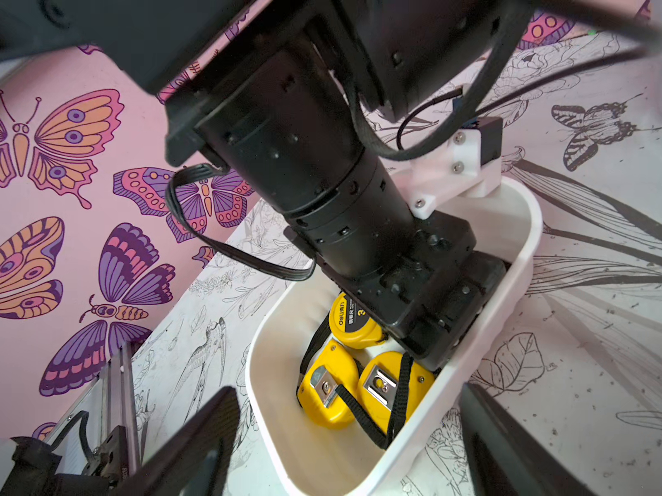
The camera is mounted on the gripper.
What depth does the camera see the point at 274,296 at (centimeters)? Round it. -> Approximately 40 centimeters.
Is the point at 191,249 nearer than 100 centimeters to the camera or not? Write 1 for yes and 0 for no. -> 1
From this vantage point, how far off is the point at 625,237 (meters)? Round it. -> About 0.19 meters.
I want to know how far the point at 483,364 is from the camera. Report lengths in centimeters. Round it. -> It's roughly 20 centimeters from the lens.
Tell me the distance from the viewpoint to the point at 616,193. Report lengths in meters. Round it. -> About 0.21 meters.
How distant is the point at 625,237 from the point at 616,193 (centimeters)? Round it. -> My estimate is 4 centimeters.
